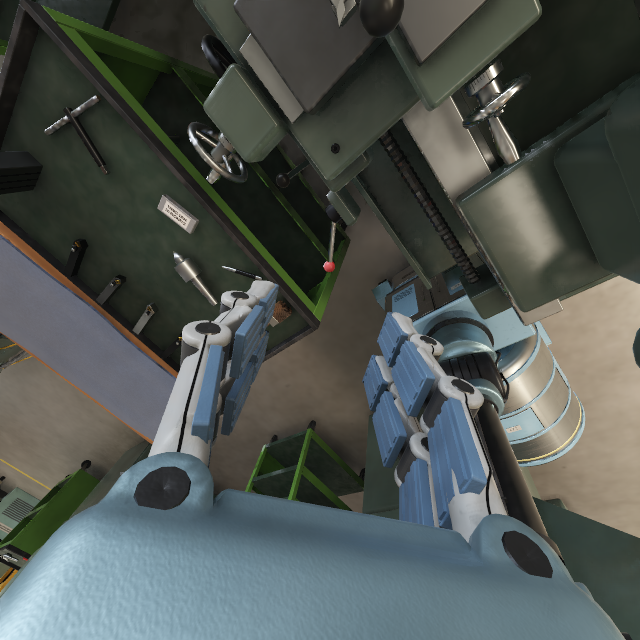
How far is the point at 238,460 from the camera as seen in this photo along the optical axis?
2.70 m

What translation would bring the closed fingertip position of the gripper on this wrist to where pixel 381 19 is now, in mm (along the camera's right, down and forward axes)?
(36, -200, 28)

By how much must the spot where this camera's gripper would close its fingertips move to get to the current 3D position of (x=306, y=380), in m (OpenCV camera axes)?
(-0.095, 0.401, 1.845)

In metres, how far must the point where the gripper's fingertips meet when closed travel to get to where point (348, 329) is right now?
1.57

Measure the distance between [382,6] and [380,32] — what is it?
0.01 meters

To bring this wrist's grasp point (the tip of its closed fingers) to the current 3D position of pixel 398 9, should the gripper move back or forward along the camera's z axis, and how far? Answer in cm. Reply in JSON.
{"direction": "forward", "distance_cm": 2.6}

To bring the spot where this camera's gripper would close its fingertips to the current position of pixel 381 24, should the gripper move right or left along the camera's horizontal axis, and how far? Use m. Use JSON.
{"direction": "right", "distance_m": 0.036}

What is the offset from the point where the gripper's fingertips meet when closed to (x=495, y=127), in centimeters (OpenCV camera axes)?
(20.4, -24.2, 19.1)

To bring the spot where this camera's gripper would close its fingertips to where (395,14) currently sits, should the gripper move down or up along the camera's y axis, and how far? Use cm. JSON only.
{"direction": "up", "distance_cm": 20.2}

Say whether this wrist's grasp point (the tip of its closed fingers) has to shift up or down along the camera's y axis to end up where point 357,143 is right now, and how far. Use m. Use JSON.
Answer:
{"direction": "up", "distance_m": 0.279}

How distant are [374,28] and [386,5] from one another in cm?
1.2

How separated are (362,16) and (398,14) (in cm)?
2.2

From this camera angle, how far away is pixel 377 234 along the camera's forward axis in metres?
1.40

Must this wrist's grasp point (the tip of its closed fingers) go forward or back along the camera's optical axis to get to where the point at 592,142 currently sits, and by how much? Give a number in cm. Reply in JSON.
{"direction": "forward", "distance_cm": 17.6}

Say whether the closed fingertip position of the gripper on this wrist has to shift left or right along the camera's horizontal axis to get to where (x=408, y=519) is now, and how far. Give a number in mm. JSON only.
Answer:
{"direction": "right", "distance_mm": 26}

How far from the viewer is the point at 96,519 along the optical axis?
3.8 cm

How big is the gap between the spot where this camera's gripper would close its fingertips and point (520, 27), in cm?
35.9

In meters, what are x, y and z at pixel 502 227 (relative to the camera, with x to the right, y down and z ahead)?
(0.284, -0.144, 0.449)

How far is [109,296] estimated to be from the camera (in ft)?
2.56

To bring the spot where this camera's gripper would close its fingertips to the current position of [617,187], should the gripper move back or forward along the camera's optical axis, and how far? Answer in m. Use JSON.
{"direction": "forward", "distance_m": 0.162}
